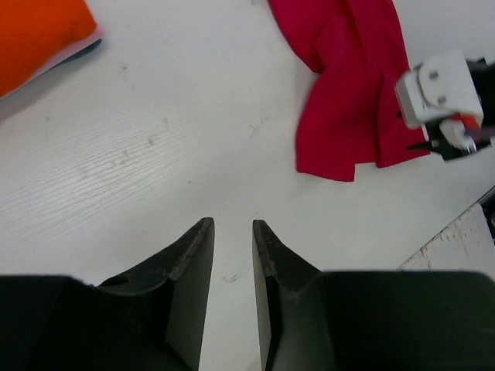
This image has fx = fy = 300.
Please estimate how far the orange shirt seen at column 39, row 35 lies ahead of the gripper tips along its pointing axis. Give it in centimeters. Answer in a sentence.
Measured along the approach axis, the fingertips are short of the orange shirt seen at column 39, row 35 by 16.8 centimeters.
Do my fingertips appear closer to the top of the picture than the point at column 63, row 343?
Yes.
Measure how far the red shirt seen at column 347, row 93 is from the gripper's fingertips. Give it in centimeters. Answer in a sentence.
The gap from the gripper tips to the red shirt seen at column 347, row 93 is around 34.9 centimeters.
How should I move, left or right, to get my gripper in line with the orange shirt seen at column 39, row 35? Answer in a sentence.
Relative to the gripper, the orange shirt seen at column 39, row 35 is on the left.
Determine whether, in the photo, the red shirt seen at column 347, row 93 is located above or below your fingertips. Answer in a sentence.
The red shirt seen at column 347, row 93 appears above the fingertips in the photo.
